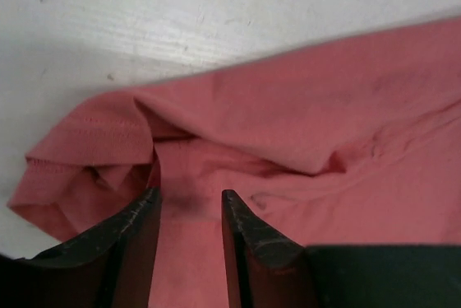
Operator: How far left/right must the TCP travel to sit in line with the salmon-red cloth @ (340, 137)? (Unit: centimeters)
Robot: right by 9.2 centimeters
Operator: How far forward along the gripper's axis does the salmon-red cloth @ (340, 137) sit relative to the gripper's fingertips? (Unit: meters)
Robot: about 0.058 meters
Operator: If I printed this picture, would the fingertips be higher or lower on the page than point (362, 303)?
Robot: higher
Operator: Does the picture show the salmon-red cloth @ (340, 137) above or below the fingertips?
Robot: above
